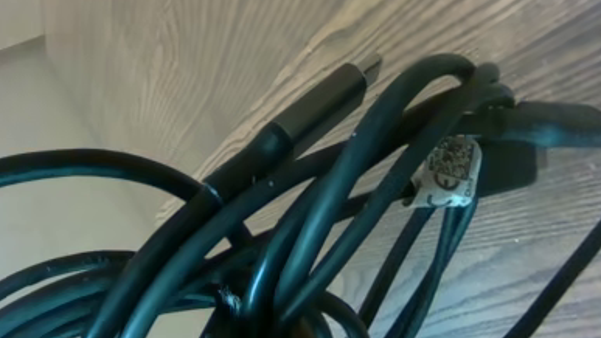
whether the spot at pixel column 376, row 13 is farther from the viewer than the spot at pixel column 151, row 137
1. Yes 2. No
2

For this image, determine the depth of the spot at pixel column 143, row 289.
1. 0.147 m 2. 0.102 m
2

which one closer to camera, the spot at pixel column 488, row 199 or the spot at pixel column 595, row 149?
1. the spot at pixel column 595, row 149 2. the spot at pixel column 488, row 199
1

Between the spot at pixel column 117, row 206 and the spot at pixel column 323, row 36, which is further from where the shot was taken?
1. the spot at pixel column 323, row 36 2. the spot at pixel column 117, row 206
2

